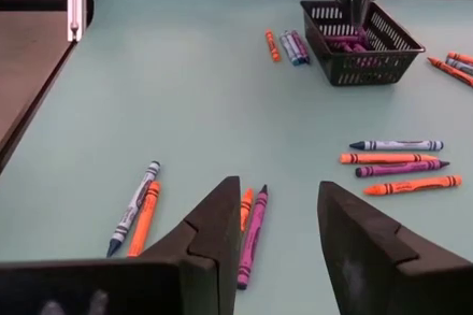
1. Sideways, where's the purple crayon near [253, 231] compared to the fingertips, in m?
left: 0.011 m
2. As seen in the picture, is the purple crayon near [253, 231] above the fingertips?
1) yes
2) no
2
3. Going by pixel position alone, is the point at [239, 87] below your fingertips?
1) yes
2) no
2
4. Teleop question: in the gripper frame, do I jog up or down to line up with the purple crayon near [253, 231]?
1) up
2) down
2
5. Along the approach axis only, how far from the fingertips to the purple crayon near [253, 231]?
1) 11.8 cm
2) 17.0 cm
1
